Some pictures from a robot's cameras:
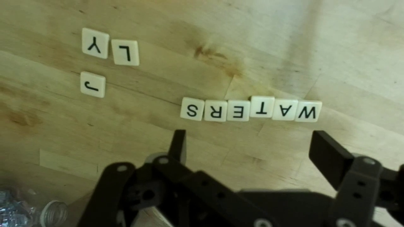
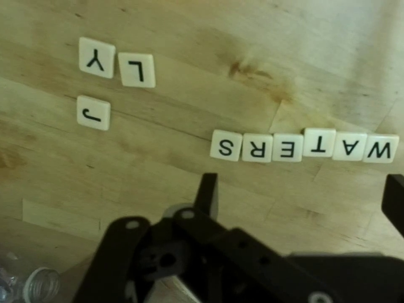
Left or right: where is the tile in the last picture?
left
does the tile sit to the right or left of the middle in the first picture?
left
